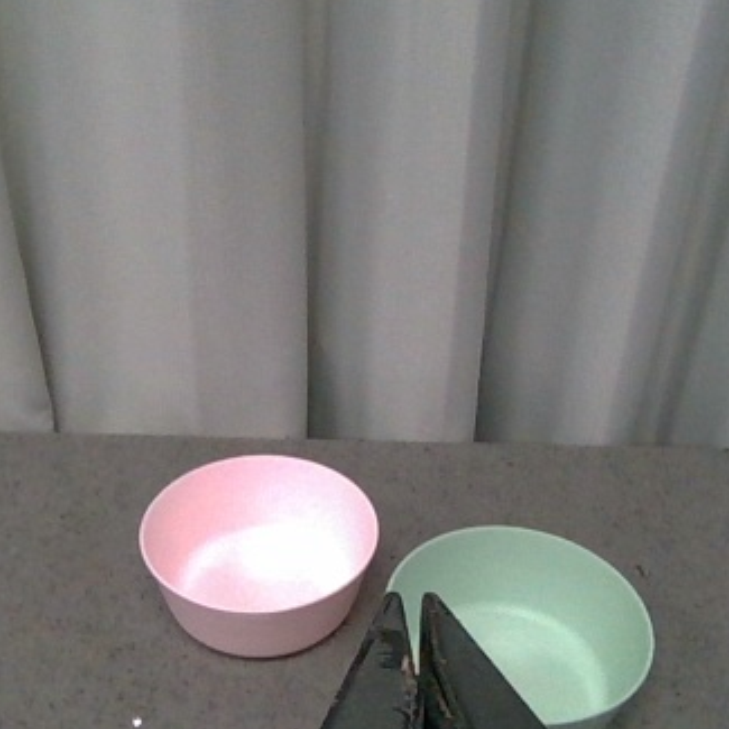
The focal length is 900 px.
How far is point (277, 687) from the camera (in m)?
0.42
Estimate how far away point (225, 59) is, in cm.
46.2
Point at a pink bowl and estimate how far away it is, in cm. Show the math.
Pixel: (256, 546)
Edges: (144, 556), (371, 556)
Apparent span = 371 - 144 = 227 px
Real span ≈ 11.3 cm
Distance from the camera = focal length · real span / apparent span = 900 · 11.3 / 227 = 44.8 cm
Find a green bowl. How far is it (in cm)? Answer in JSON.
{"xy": [555, 617], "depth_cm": 44.3}
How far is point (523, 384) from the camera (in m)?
0.61
